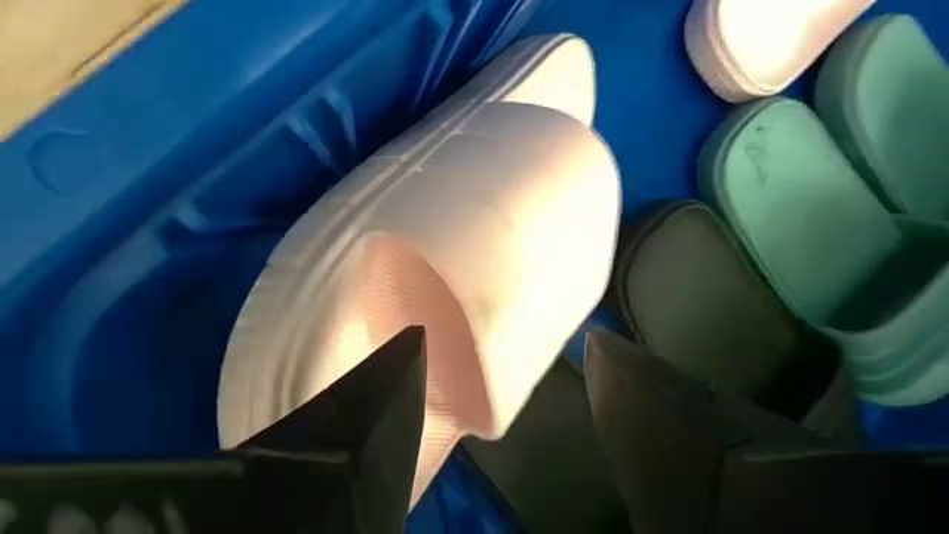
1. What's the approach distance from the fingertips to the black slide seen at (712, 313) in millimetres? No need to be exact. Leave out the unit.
164
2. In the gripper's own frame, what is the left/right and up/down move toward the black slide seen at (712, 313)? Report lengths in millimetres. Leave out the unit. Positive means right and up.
[133, -73]
